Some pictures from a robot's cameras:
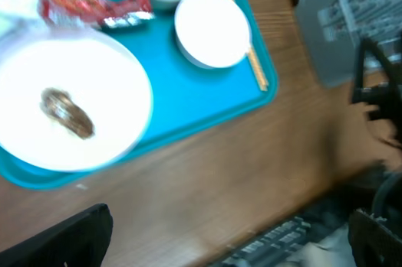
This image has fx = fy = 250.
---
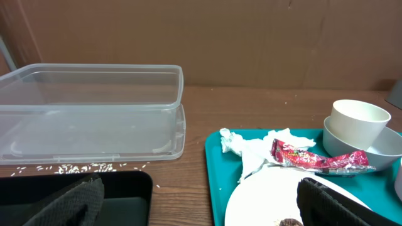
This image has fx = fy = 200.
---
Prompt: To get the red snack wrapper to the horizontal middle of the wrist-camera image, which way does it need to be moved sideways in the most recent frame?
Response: left

